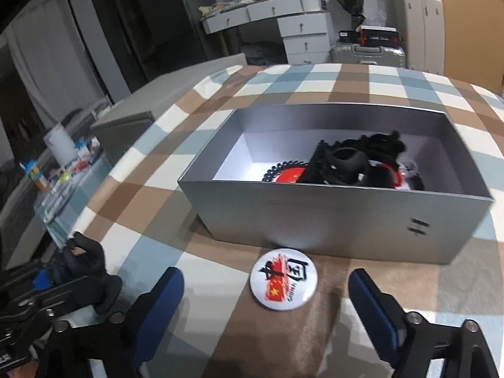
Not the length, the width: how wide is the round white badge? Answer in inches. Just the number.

1.7

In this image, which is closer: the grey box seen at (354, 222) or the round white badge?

grey box

